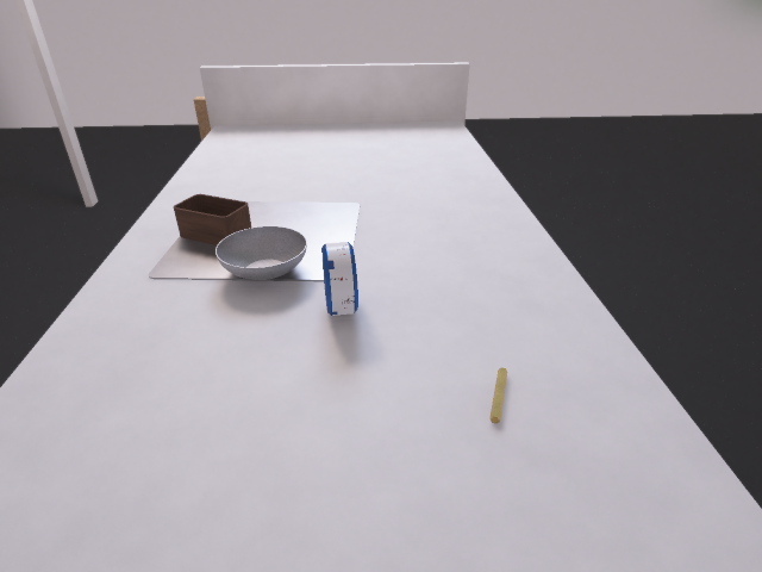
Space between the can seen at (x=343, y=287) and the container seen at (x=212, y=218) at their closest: 19.1 cm
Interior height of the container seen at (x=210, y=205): 4.5 cm
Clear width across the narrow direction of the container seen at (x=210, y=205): 5.5 cm
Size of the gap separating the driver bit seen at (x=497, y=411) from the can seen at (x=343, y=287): 17.0 cm
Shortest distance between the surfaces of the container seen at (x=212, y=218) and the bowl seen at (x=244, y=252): 3.5 cm
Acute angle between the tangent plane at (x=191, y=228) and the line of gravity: 0 deg
